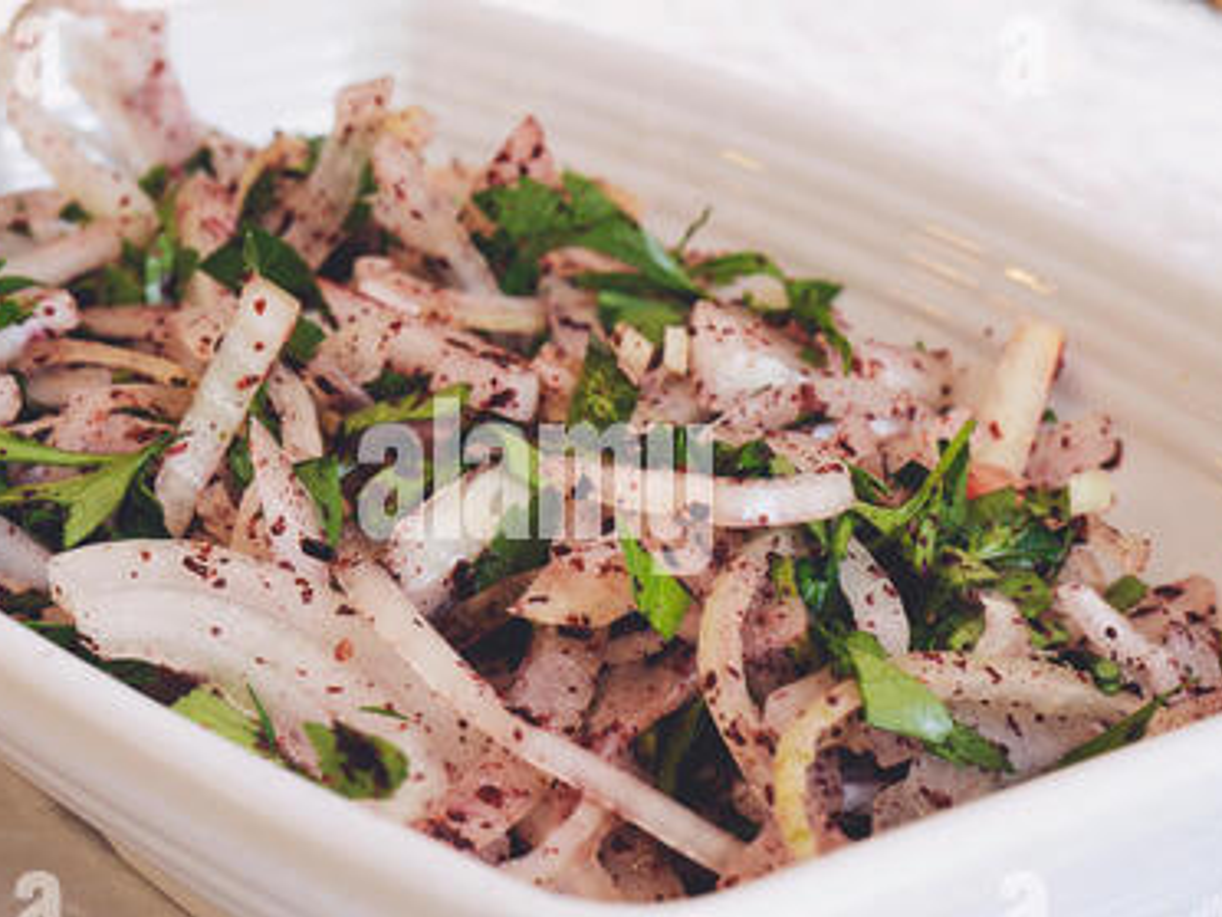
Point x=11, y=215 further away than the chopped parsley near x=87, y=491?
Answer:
yes
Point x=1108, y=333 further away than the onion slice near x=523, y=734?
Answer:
yes
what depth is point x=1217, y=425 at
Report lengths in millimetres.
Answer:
397
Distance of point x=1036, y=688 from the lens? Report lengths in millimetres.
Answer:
326
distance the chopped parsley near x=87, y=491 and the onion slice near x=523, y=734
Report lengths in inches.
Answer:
3
